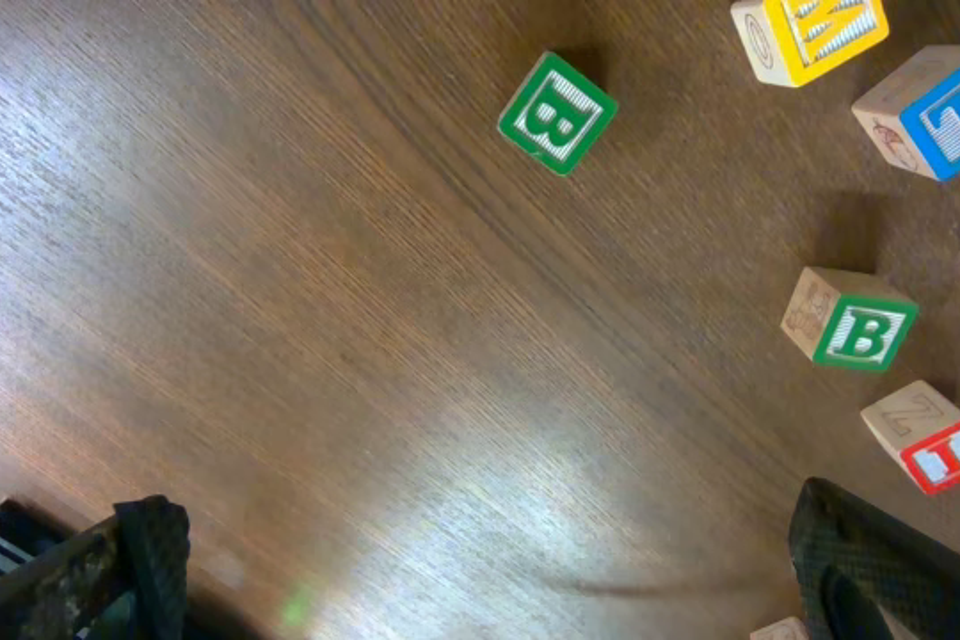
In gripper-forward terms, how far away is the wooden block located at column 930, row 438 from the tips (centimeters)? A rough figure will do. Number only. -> 12
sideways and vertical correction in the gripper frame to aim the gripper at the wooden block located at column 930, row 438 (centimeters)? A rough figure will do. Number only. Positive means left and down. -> (-19, 7)
